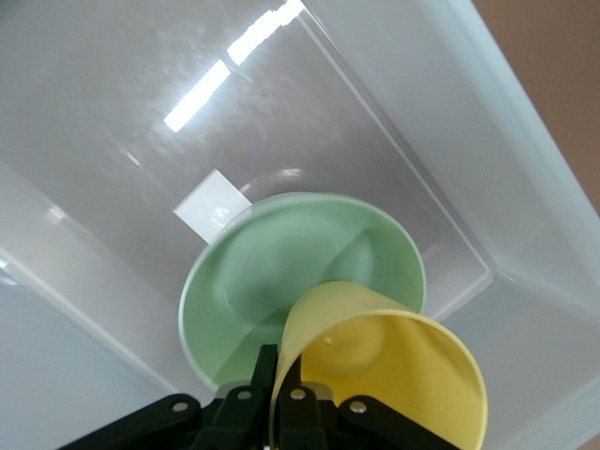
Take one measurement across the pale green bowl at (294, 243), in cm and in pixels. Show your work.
True span ≈ 12.1 cm
Opposite edges: (179, 319), (405, 231)
Span in pixels = √((405 - 179)² + (319 - 231)²) = 243 px
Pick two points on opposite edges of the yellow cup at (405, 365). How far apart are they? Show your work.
True span ≈ 7.4 cm
Opposite edges: (281, 345), (482, 378)
Span in pixels = √((482 - 281)² + (378 - 345)²) = 204 px
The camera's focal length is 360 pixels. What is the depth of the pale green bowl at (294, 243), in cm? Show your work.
Distance = focal length × true span / span in pixels = 360 × 12.1 / 243 = 17.9 cm
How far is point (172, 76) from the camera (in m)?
0.19
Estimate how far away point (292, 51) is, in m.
0.19
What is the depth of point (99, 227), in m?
0.20
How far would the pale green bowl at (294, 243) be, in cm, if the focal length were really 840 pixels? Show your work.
Distance = focal length × true span / span in pixels = 840 × 12.1 / 243 = 41.8 cm
